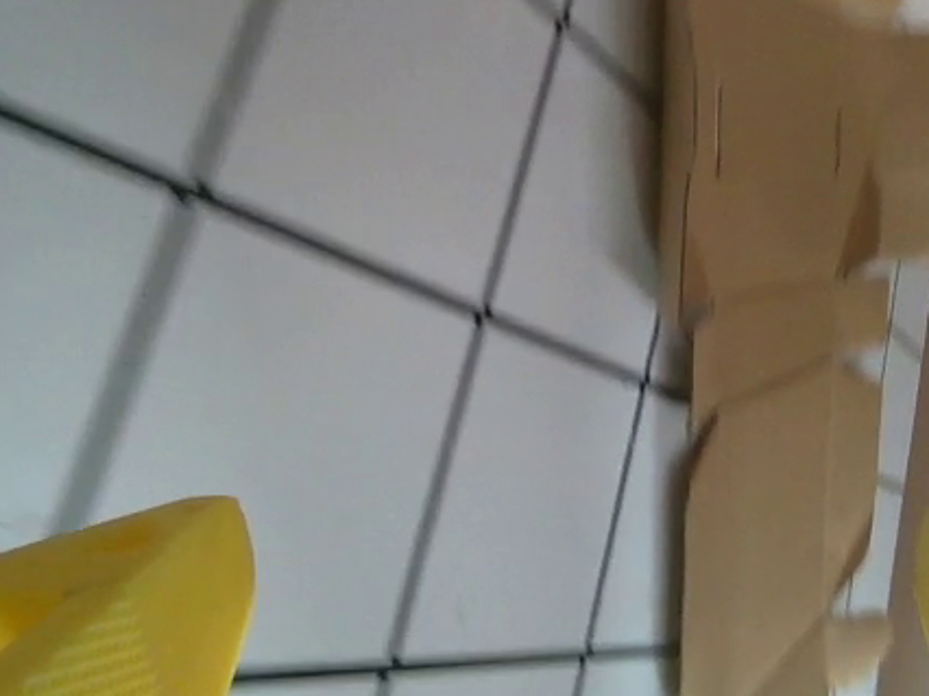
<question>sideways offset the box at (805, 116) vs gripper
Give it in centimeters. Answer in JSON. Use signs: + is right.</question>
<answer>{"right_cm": 12.2}</answer>
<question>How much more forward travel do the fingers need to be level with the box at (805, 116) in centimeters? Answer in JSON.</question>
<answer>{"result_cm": 36.2}</answer>
